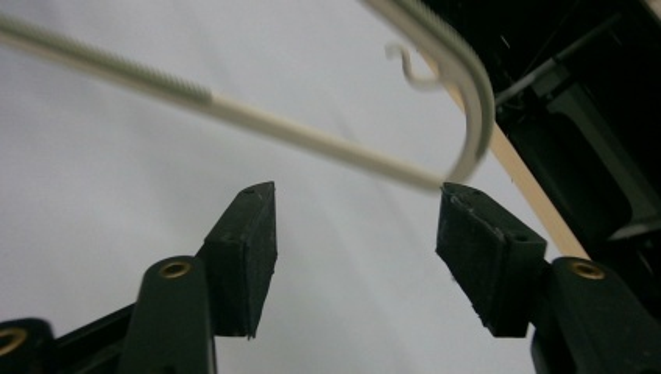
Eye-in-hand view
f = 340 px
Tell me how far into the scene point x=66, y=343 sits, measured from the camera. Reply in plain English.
Its depth is about 5.9 cm.
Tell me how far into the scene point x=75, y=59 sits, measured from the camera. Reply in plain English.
Its depth is about 22.4 cm.
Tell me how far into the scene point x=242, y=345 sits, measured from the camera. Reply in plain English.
Its depth is about 20.3 cm.
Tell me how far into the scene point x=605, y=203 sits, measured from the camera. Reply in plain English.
Its depth is about 101.2 cm.
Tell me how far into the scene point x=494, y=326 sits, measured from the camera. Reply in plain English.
Its depth is about 7.6 cm.
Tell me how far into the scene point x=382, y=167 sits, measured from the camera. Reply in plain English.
Its depth is about 32.0 cm.
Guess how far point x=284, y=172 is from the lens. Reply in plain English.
26.9 cm from the camera.
